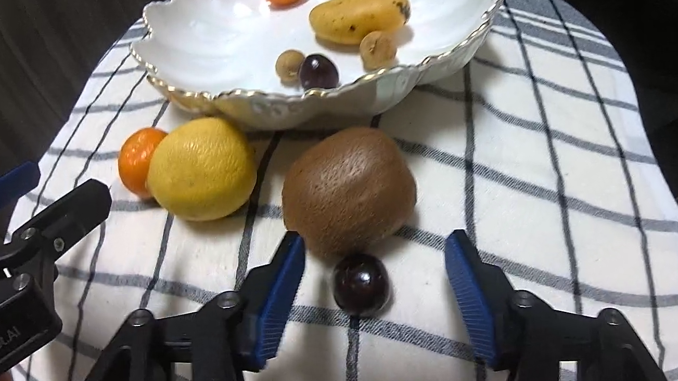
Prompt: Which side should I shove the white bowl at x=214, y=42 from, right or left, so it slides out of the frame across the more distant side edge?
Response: Left.

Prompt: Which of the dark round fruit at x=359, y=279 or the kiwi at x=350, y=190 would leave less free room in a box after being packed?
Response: The kiwi.

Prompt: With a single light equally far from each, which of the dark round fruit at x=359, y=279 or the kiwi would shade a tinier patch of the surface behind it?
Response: The dark round fruit.

